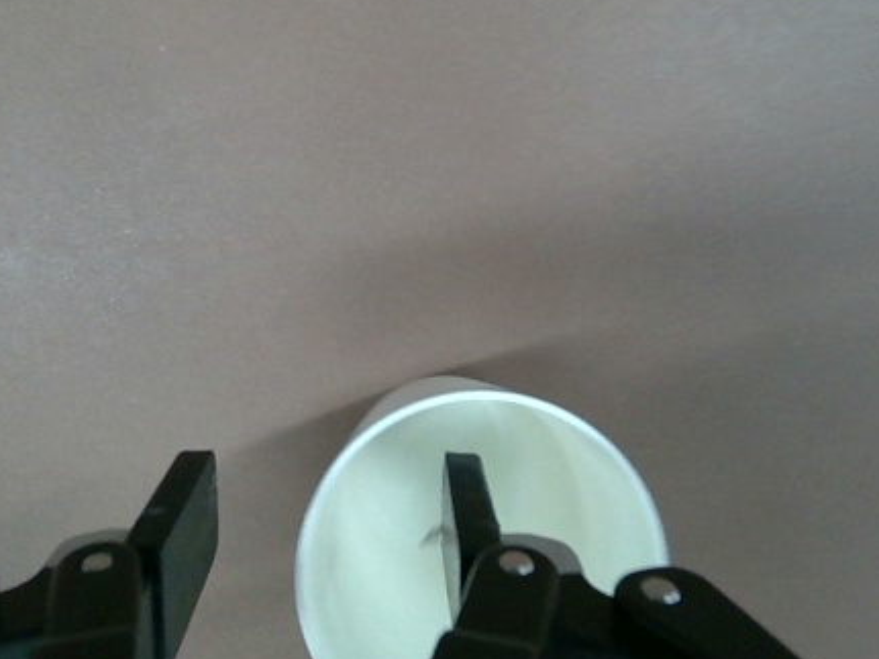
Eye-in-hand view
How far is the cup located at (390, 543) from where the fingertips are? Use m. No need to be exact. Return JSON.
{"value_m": 0.08}
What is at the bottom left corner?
It's a black finger of the gripper.
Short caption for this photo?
Gripper reaching into a white cup
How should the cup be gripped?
Pinch its wall gently, with one finger inside and one outside, so it isn't crushed.
